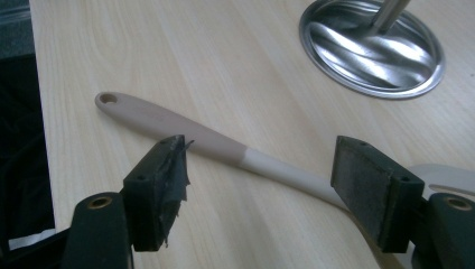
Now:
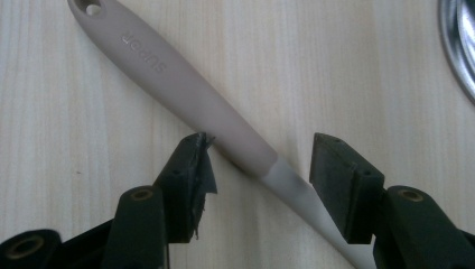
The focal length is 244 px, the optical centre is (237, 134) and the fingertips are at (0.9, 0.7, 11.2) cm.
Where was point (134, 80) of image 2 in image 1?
[146, 133]
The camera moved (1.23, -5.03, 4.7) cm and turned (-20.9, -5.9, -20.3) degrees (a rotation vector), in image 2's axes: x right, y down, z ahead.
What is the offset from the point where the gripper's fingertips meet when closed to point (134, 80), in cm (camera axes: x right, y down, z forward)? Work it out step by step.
In image 1: (146, 133)
Lens distortion: small
Without the rotation = (146, 133) rotated by (20.9, 5.9, 20.3) degrees = (189, 13)
Shift in y = 13 − 80 = -67 px
Pixels from centre = 13 − 134 = -121 px
Depth = (focal length × move down − pixels from centre × move ahead) / shift = (244 × (-5.03) − (-121) × 4.7) / (-67) = (-1227.32 − (-568.7)) / (-67) = -658.62 / (-67) = 9.8 cm
Right of the camera = (x − centre x) × depth / focal length = (134 − 237) × 9.8 / 244 = -4.1 cm
Down from the camera = (y − centre y) × depth / focal length = (80 − 134) × 9.8 / 244 = -2.2 cm
From the fingertips = (right, down, depth) − fingertips = (-4.1, -2.2, 9.8) − (0.9, 0.7, 11.2) = (-5.0, -2.9, -1.4) cm
Between the fingers? no
